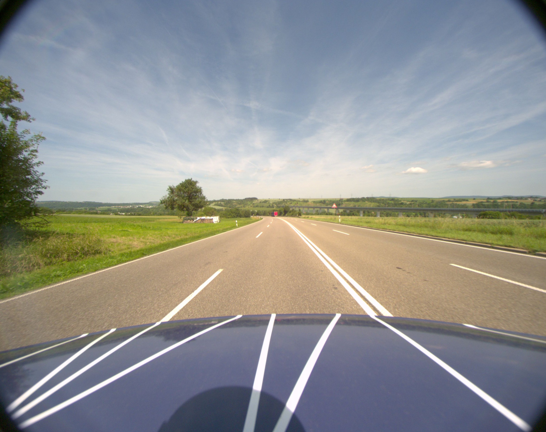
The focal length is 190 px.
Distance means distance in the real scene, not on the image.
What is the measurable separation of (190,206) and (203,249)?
42234 mm

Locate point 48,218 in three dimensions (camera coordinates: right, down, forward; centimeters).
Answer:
(-905, -1, 770)

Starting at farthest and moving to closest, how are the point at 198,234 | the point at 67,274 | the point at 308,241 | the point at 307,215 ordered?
the point at 307,215, the point at 198,234, the point at 308,241, the point at 67,274

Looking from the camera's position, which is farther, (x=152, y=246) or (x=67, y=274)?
(x=152, y=246)

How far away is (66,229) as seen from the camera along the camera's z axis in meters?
13.6

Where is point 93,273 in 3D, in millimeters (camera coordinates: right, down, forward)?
(-5599, 1715, 5956)

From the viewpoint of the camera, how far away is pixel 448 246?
8.51 meters

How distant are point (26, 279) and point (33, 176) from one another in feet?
15.4

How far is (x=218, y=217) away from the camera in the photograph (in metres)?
47.9

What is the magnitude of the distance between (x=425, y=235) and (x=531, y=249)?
14.4ft

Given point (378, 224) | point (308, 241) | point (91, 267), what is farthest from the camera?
point (378, 224)

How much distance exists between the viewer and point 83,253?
7639mm

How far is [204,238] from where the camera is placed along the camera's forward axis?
49.0 ft

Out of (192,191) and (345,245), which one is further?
(192,191)

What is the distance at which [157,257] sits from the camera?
8336mm

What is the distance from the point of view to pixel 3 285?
490 centimetres

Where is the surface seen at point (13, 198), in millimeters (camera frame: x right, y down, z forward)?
(-10057, -745, 7389)

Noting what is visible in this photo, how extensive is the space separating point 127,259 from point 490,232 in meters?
16.6

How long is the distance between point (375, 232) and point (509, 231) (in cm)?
692

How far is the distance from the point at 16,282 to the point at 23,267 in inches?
34.6

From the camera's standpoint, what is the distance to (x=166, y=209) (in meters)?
50.5

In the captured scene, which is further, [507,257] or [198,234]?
[198,234]

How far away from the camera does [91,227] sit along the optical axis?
16.0m
